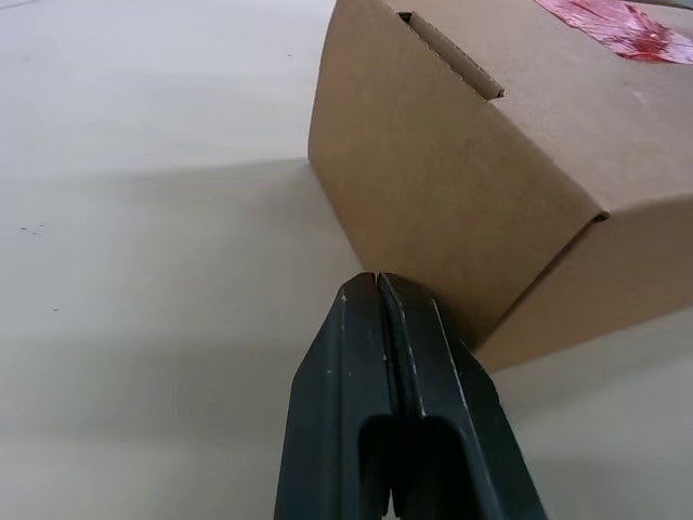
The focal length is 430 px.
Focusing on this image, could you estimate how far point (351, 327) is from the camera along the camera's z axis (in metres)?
0.068

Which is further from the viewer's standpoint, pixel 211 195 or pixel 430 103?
pixel 211 195

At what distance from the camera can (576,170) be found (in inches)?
2.39

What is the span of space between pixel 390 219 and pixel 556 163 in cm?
4.0

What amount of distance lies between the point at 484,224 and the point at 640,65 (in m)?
0.071

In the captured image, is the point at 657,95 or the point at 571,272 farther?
the point at 657,95

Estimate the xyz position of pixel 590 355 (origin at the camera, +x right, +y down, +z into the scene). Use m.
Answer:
(0.062, 0.024, 0.107)

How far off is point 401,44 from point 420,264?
0.144ft

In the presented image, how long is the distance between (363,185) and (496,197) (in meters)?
0.042

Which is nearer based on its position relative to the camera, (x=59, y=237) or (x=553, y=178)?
(x=553, y=178)

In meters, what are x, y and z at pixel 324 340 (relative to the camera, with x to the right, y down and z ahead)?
(-0.003, 0.013, 0.069)

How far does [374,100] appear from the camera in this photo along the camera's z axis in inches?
3.67

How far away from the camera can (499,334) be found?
78 millimetres

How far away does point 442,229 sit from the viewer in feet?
0.263

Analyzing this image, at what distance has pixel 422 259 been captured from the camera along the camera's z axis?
0.086 m

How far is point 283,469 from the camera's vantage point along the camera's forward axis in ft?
0.181

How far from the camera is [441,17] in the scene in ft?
0.290

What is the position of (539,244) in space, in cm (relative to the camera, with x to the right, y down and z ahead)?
(2.9, -0.3, 6.3)

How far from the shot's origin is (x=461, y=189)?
0.075 metres

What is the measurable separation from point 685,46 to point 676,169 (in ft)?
0.248
